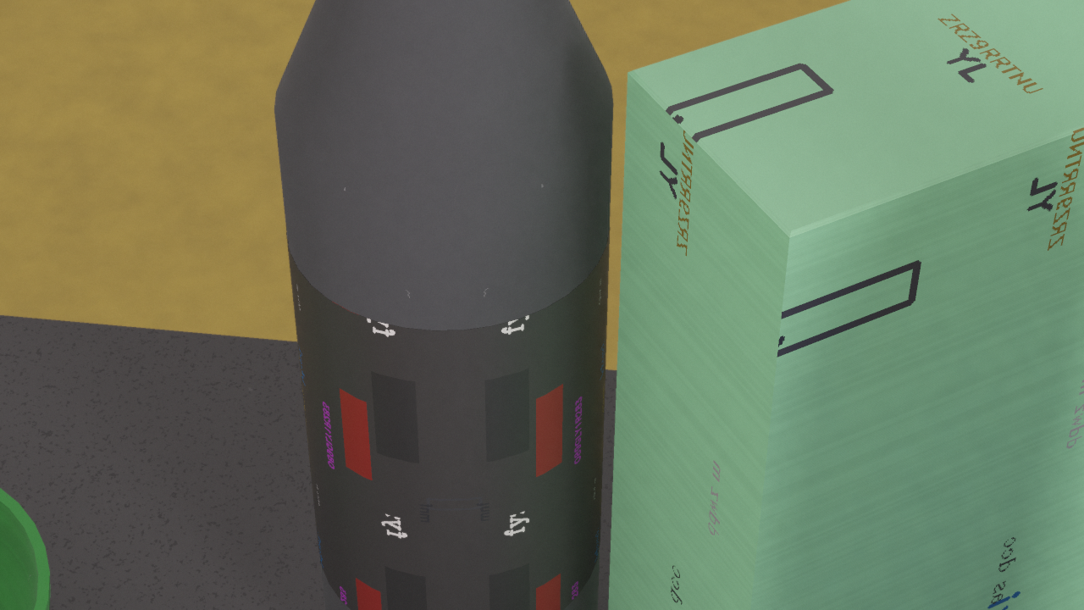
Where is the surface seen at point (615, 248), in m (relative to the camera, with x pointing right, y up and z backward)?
(0.074, 0.057, -2.145)

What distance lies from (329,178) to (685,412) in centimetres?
9.3

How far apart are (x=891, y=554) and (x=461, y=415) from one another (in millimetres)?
103

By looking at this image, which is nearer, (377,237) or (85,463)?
(377,237)

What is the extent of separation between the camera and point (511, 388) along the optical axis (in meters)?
0.486

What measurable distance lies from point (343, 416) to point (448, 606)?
0.208 feet

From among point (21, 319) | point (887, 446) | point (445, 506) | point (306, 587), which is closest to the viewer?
point (887, 446)

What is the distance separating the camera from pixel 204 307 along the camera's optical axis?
2077 millimetres

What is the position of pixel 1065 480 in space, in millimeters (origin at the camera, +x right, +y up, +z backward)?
(124, -42, -500)

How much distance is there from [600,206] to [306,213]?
6.6 centimetres

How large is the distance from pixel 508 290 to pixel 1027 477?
0.130 m

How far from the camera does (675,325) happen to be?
17.83 inches

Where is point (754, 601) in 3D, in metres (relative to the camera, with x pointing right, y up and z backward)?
(0.047, -0.065, -0.465)

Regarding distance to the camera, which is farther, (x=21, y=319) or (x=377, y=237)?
(x=21, y=319)

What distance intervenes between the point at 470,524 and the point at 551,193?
0.322 ft

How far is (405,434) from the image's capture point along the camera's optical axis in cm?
49.4

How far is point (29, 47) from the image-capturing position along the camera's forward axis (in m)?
2.406

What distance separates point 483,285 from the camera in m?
0.463

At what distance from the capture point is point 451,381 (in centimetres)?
48.1

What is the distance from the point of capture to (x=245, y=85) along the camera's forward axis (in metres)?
2.351

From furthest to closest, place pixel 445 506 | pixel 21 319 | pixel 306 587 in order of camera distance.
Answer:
pixel 21 319 → pixel 306 587 → pixel 445 506

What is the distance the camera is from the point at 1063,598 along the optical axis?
535mm

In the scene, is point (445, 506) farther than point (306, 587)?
No
